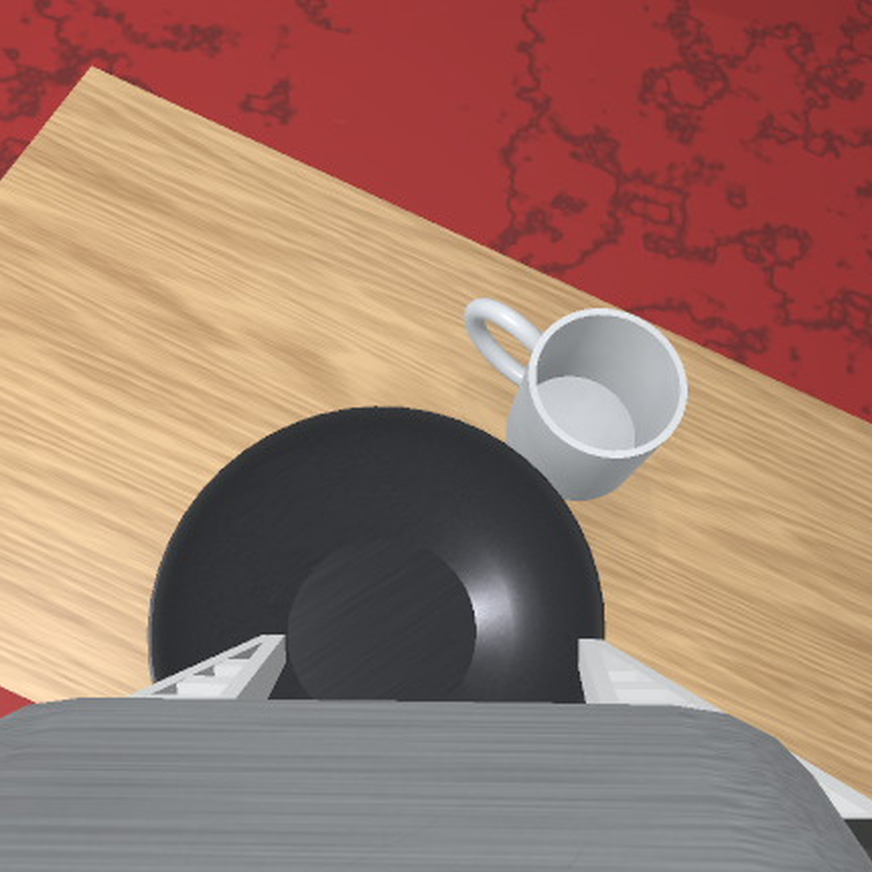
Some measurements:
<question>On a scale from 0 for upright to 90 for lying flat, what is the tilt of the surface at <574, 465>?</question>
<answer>1 deg</answer>
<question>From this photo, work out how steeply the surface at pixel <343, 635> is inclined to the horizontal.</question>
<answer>0 deg</answer>
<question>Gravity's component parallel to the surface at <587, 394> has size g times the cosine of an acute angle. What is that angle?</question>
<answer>90 deg</answer>
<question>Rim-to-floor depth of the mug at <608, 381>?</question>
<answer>2.6 inches</answer>
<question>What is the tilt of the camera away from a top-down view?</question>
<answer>21 deg</answer>
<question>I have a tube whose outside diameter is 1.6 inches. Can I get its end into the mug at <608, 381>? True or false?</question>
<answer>true</answer>
